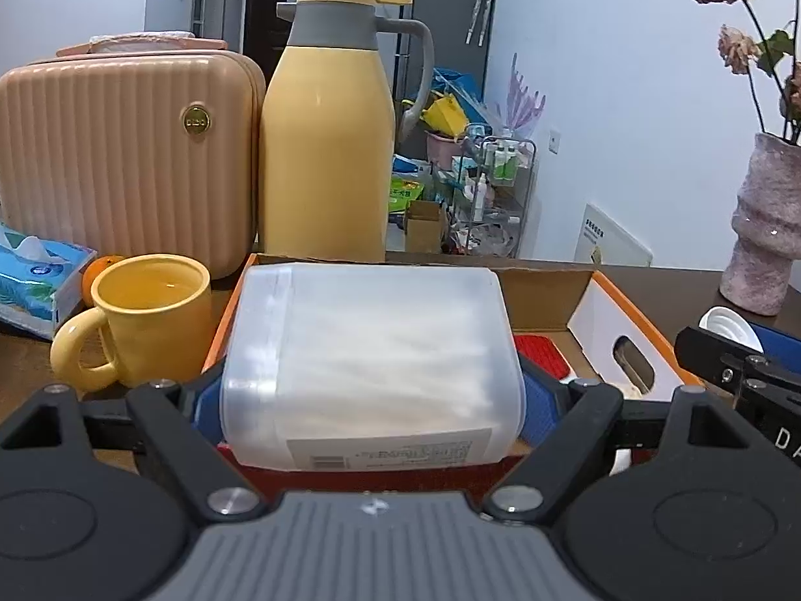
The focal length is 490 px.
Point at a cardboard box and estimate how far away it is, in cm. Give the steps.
Pixel: (427, 220)
Edge pixels: (405, 225), (446, 228)
Apparent size = sqrt((446 - 405)**2 + (228 - 225)**2) = 41 px
True size ~ 18.7 cm
Depth = focal length * true size / apparent size = 490 * 18.7 / 41 = 223.5 cm
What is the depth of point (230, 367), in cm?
12.2
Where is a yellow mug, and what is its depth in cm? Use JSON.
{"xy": [152, 314], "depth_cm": 30.6}
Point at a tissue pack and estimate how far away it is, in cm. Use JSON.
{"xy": [26, 282], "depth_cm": 34.4}
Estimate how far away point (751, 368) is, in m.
0.13
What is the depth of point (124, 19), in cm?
221.1
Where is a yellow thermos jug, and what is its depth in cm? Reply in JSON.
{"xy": [326, 126], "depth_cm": 43.9}
